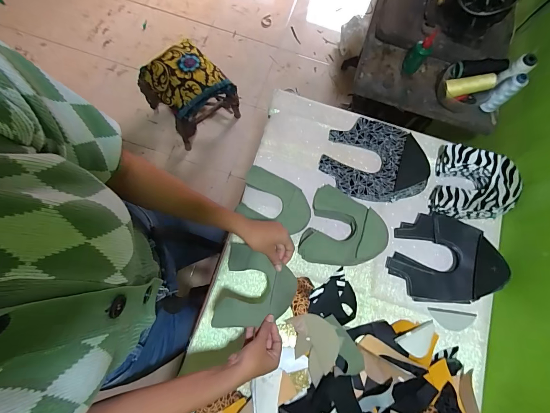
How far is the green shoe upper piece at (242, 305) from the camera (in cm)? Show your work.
Edges: (219, 293), (295, 293)
Physical size ≈ 14.2 cm
Size in the image = 295 - 219 = 76 px
Focal length ≈ 290 px
Depth = focal length × physical size / size in the image = 290 × 14.2 / 76 = 54.2 cm
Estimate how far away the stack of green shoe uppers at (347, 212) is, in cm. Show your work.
Edges: (299, 241), (388, 241)
Physical size ≈ 19.9 cm
Size in the image = 388 - 299 = 89 px
Depth = focal length × physical size / size in the image = 290 × 19.9 / 89 = 64.8 cm
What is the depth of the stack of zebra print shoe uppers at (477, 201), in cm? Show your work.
Edges: (431, 192), (521, 191)
Physical size ≈ 20.9 cm
Size in the image = √((521 - 431)² + (192 - 191)²) = 90 px
Depth = focal length × physical size / size in the image = 290 × 20.9 / 90 = 67.3 cm
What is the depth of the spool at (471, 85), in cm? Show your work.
Edges: (445, 89), (497, 81)
Physical size ≈ 13.1 cm
Size in the image = √((497 - 445)² + (89 - 81)²) = 53 px
Depth = focal length × physical size / size in the image = 290 × 13.1 / 53 = 71.7 cm
